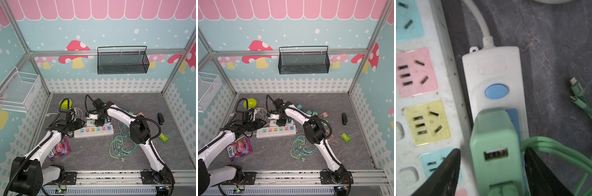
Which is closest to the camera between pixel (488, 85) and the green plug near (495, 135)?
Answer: the green plug near (495, 135)
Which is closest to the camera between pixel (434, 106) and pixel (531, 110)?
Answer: pixel (434, 106)
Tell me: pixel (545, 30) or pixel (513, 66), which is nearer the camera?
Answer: pixel (513, 66)
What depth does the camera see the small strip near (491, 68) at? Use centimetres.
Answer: roughly 9.7 centimetres
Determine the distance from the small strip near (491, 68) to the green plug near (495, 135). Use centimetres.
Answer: roughly 5.6 centimetres
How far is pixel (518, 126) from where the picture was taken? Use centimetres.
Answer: roughly 10.5 centimetres
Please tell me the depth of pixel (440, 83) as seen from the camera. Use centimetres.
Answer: roughly 9.5 centimetres
